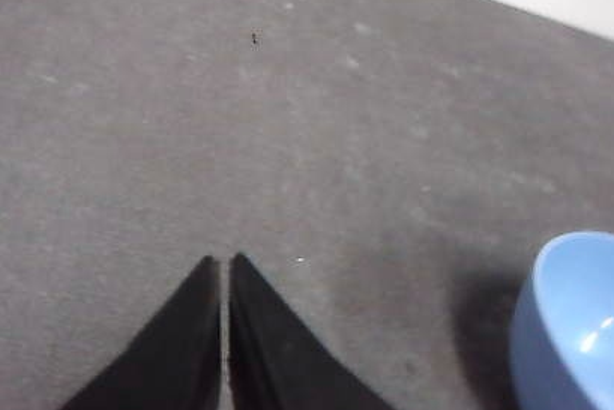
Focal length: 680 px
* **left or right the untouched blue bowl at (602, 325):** right
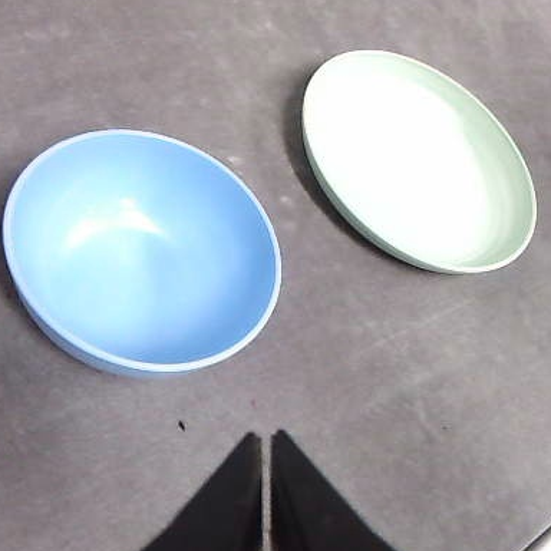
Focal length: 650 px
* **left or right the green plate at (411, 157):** right
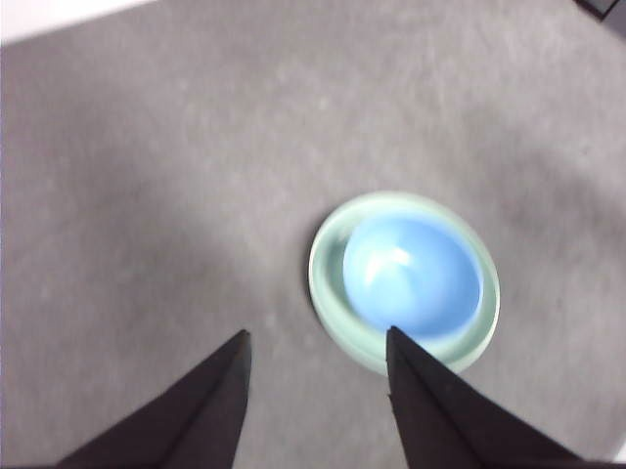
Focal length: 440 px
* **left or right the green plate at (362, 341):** right
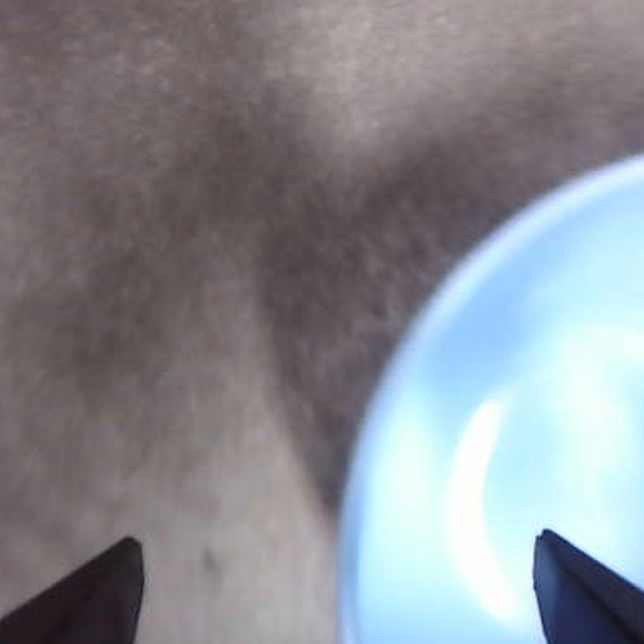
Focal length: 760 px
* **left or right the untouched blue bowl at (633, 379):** right
